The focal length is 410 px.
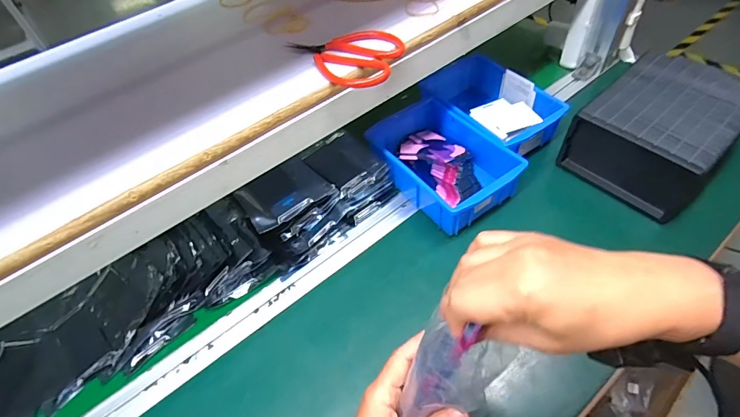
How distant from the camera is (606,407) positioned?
0.962 metres

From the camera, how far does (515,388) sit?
430mm

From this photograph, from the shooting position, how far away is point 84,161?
0.431 meters

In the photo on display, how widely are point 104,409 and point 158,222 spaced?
0.812 ft

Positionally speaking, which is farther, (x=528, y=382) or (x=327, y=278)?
(x=327, y=278)

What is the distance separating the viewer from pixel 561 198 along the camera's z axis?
65.0 centimetres

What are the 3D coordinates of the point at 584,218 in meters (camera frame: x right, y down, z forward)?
(0.329, 0.015, 0.631)

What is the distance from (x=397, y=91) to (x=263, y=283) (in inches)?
11.41

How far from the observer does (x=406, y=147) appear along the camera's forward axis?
24.17 inches

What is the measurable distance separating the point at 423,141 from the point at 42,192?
1.534 feet

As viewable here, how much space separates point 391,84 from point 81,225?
0.322 metres

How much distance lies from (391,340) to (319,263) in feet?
0.454

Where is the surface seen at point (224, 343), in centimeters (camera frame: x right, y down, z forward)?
(-17.3, 16.1, 48.9)

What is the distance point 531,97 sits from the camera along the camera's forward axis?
2.076 feet

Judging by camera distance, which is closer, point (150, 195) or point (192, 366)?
point (150, 195)

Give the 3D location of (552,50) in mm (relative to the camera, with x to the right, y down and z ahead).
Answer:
(351, -302, 790)

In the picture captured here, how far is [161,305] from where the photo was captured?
492 millimetres

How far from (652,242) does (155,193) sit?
60.6 centimetres

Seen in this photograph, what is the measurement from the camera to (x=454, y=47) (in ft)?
1.604

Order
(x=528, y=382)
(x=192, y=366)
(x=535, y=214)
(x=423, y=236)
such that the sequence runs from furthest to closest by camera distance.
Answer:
(x=535, y=214) → (x=423, y=236) → (x=192, y=366) → (x=528, y=382)

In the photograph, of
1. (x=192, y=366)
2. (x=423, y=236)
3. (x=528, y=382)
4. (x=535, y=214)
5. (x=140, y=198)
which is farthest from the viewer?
(x=535, y=214)

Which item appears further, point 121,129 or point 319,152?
point 319,152

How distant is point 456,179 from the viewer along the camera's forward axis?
0.576m
